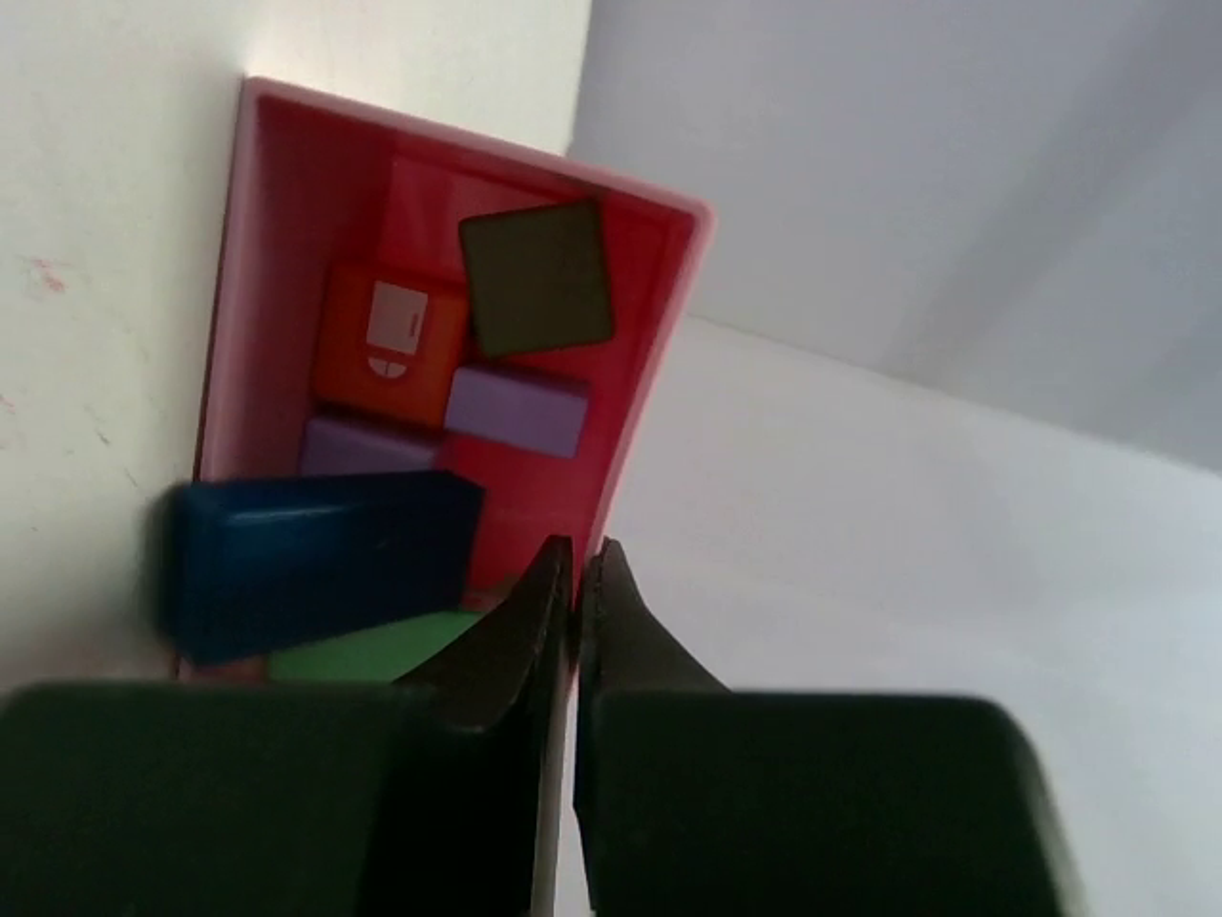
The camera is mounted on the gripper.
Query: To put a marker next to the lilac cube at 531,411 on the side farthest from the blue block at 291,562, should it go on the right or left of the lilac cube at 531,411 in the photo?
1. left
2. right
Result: 2
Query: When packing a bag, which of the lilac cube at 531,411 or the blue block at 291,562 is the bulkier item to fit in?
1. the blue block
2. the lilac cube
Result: 1
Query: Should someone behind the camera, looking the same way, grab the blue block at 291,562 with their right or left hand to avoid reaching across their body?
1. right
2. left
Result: 2
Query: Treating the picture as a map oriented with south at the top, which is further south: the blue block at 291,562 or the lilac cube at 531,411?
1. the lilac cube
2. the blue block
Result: 1
